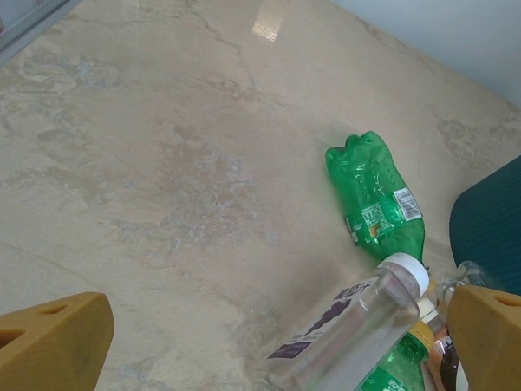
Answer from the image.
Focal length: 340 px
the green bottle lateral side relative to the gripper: Right.
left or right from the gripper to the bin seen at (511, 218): Right.
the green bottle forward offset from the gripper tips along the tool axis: 0.21 m.
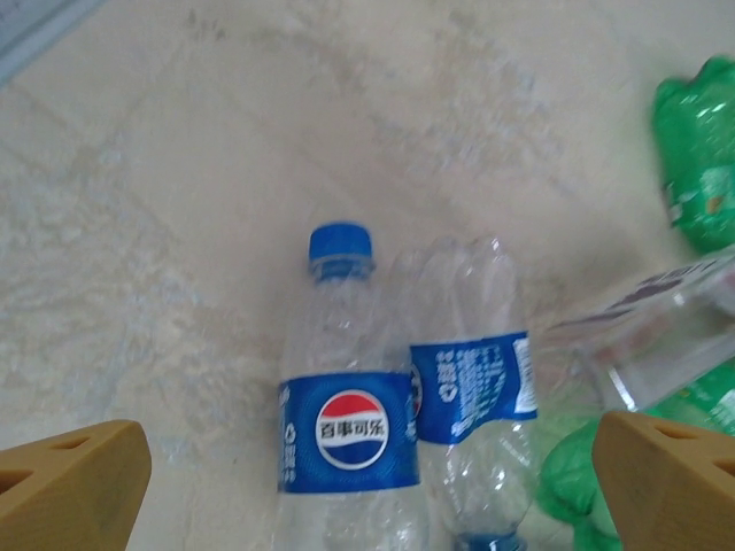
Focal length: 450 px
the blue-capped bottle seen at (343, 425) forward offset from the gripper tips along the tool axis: 0.05 m.
